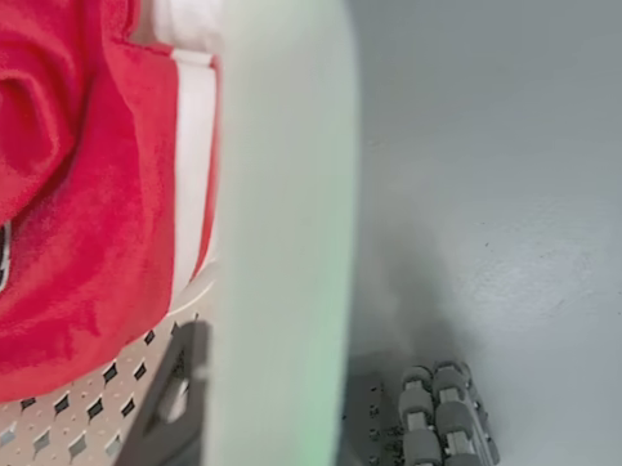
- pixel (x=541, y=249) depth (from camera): 43.4 centimeters
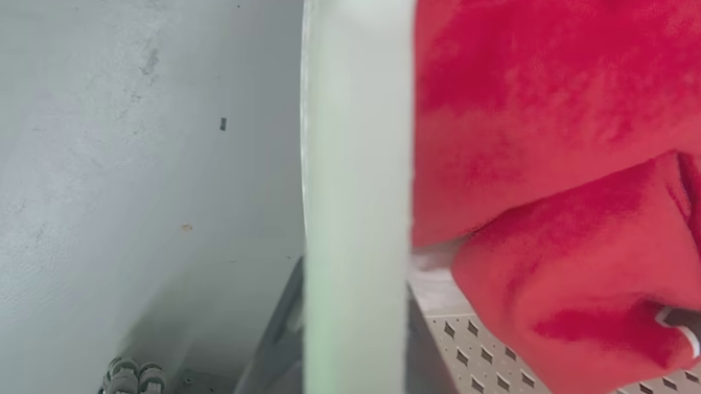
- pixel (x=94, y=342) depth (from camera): 45.4 centimeters
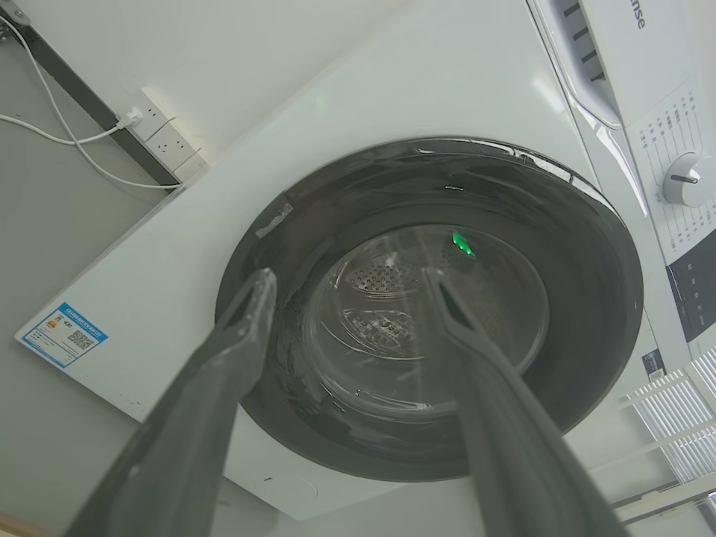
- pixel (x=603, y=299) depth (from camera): 41.4 centimeters
